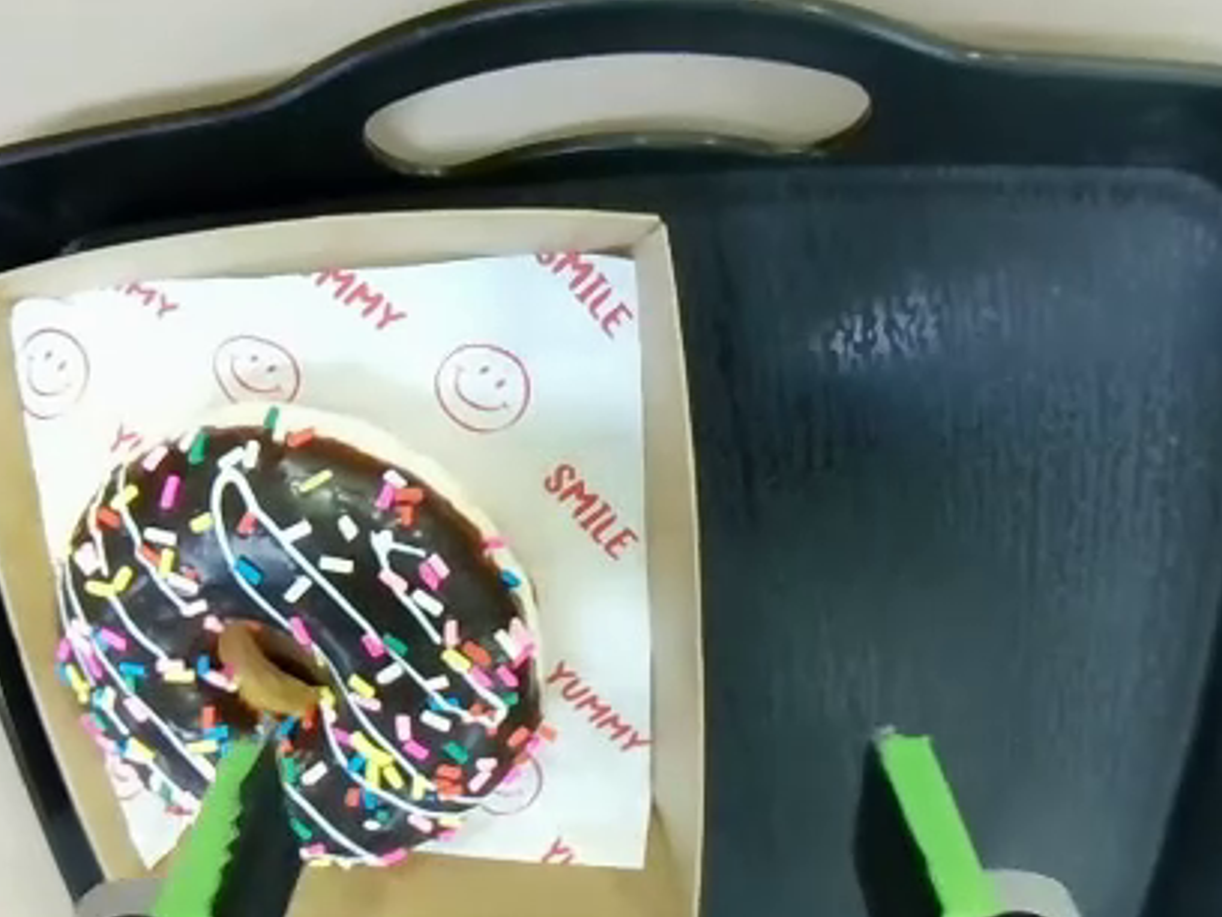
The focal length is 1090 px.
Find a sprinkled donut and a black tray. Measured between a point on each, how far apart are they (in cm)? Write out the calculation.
Sprinkled donut: at (274, 528), depth ≈ 17.6 cm
Black tray: at (1040, 340), depth ≈ 18.7 cm
Offset in the image plane ≈ 14.1 cm
Depth offset = 18.7 − 17.6 = 1.1 cm
Distance = √(offset in the image plane² + depth offset²) = √(14.1² + 1.1²) = 14.1 cm
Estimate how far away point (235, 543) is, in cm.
17.7
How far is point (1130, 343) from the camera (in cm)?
18.5
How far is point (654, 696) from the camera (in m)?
0.190
